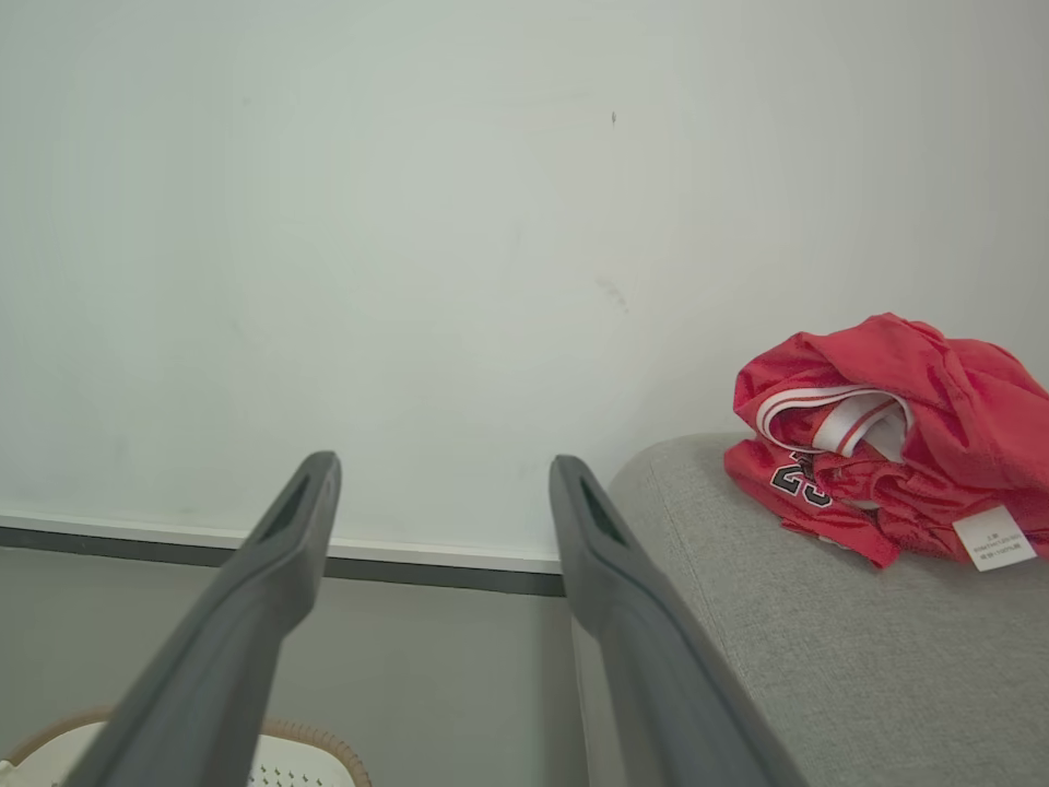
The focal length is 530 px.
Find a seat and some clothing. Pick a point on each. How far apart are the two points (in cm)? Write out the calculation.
Seat: at (846, 657), depth ≈ 25.7 cm
Clothing: at (918, 437), depth ≈ 28.7 cm
Gap across the image ≈ 12.7 cm
Depth gap = 28.7 - 25.7 = 3.0 cm
Straight-line distance = √(gap across the image² + depth gap²) = √(12.7² + 3.0²) = 13.0 cm
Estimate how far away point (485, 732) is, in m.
0.58
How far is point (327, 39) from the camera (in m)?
0.48
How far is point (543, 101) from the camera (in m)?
0.49
